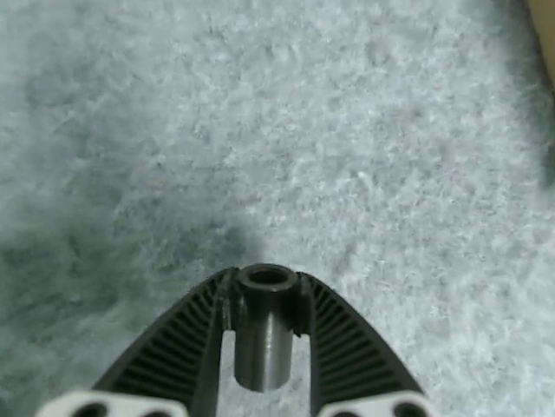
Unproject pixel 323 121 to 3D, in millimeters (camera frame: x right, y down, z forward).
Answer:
(16, -38, 171)

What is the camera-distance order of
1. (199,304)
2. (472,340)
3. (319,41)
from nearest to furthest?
1. (199,304)
2. (472,340)
3. (319,41)

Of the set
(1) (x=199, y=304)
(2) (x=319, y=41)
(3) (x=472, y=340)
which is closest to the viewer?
(1) (x=199, y=304)

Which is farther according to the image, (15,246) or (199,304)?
(15,246)

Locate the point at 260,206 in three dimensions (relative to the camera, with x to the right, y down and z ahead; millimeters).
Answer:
(-11, -1, 165)

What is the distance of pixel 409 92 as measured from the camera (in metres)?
0.172

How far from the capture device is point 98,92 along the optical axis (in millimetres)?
177

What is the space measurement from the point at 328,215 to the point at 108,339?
10.3cm

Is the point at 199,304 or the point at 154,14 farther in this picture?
the point at 154,14

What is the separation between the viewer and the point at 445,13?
6.95 inches

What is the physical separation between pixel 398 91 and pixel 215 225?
0.098 metres

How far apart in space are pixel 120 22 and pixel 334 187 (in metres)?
0.125

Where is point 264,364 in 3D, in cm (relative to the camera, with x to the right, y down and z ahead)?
(-0.7, 4.7, 11.9)

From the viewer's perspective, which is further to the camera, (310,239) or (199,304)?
(310,239)

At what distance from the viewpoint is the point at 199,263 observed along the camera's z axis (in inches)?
6.38

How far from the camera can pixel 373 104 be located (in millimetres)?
171

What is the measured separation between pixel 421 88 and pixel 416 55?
0.61 inches

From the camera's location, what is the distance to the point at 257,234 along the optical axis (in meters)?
0.163

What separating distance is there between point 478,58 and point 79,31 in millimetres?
182

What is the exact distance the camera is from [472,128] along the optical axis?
168 mm

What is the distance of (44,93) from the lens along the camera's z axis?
178 millimetres

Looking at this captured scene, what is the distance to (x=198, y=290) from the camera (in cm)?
11.5

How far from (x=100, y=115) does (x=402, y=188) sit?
137 mm
